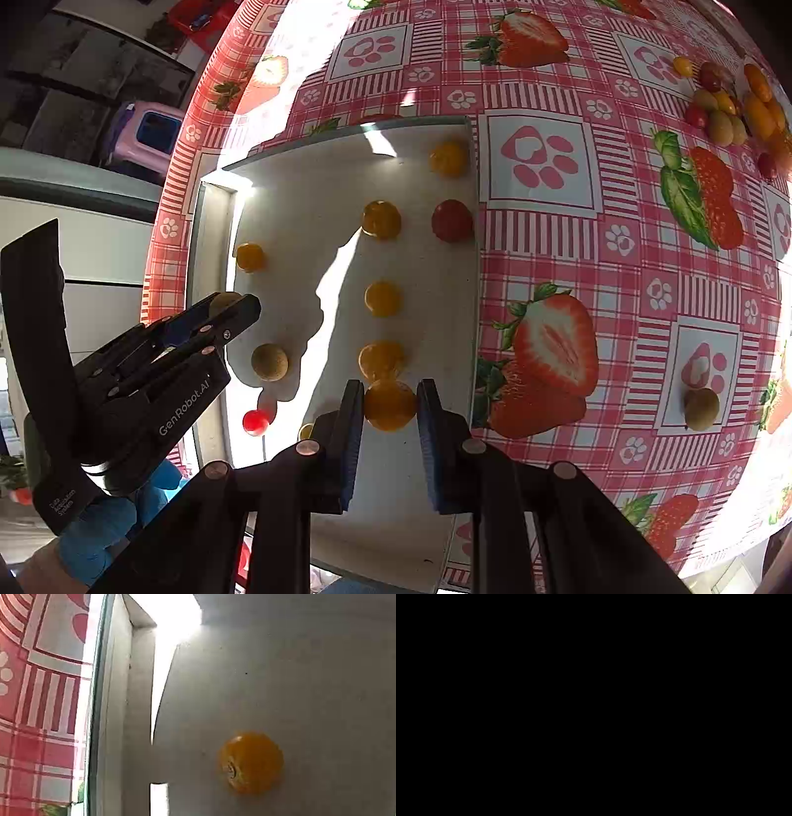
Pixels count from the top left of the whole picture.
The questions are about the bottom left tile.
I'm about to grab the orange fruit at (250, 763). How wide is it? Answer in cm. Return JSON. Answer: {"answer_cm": 2.2}
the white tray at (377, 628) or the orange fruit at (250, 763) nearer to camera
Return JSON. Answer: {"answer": "orange fruit"}
